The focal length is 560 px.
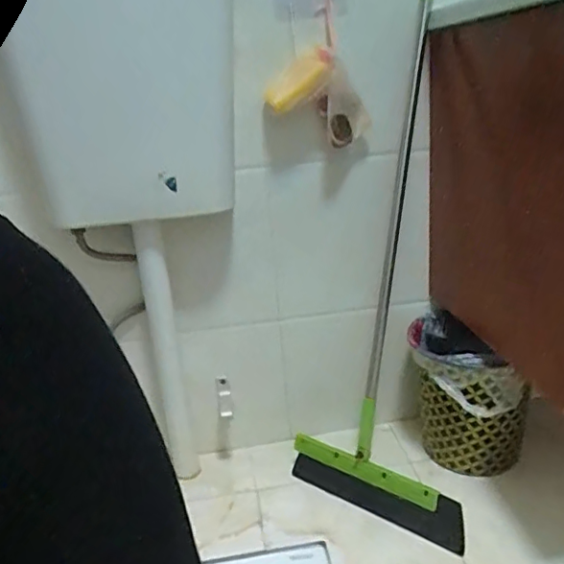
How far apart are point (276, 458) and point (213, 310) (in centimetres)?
31.9

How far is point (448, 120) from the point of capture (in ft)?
3.127

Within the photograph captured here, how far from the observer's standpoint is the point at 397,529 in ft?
3.072

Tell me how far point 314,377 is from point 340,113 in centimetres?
50.4

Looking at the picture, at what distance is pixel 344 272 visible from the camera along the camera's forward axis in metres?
1.073

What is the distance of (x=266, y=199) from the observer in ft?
3.378

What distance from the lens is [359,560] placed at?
89.4 cm

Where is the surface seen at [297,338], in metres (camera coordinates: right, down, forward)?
(0.031, 0.110, 1.104)

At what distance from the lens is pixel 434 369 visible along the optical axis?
0.973m

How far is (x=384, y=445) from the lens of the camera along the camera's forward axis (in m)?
1.169

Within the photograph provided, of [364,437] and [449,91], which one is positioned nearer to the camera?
[449,91]

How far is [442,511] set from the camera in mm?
897

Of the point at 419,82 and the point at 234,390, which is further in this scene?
the point at 234,390

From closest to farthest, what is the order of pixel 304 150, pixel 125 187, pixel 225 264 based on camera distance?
pixel 125 187 → pixel 304 150 → pixel 225 264

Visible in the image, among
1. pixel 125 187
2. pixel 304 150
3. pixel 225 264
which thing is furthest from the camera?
pixel 225 264

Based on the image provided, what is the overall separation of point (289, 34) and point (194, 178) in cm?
27.8

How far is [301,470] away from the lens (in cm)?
107.3

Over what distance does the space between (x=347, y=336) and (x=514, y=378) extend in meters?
0.301

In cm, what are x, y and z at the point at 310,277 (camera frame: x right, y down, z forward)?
(5.5, -0.8, 108.9)

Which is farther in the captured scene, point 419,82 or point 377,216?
point 377,216

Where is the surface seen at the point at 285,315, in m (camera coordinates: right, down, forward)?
(0.007, 0.064, 1.099)

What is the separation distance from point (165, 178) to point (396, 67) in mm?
434

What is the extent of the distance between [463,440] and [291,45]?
0.740 m
